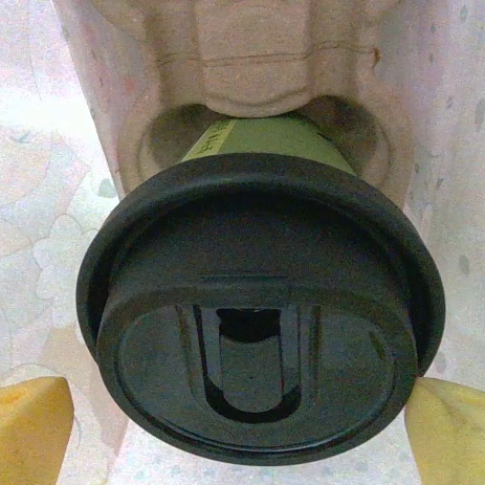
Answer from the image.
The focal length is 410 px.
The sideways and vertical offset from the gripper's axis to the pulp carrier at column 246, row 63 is 0.2 cm right and 6.7 cm up.
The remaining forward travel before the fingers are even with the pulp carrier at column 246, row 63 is 7.4 cm.
